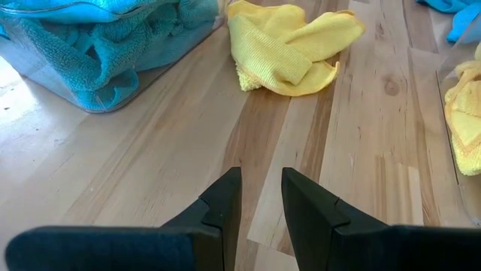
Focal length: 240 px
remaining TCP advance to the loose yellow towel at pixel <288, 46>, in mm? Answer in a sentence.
In the pointing direction, the distance still to close between the jaws and the loose yellow towel at pixel <288, 46> is 183 mm.

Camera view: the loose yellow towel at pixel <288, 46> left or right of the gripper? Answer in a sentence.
To reach the loose yellow towel at pixel <288, 46>, the hand has to go right.

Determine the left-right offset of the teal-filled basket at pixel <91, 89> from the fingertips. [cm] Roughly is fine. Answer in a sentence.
The left/right displacement of the teal-filled basket at pixel <91, 89> relative to the tool tip is 14 cm to the left.

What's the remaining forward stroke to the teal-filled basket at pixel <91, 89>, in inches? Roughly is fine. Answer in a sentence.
Depth-wise, along the approach, the teal-filled basket at pixel <91, 89> lies in front of the fingers by 4 in.

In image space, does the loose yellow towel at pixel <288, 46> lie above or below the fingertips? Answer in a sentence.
In the 2D image, the loose yellow towel at pixel <288, 46> is above the fingertips.

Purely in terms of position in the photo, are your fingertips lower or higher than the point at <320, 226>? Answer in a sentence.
In the photo, the fingertips appear higher than the point at <320, 226>.

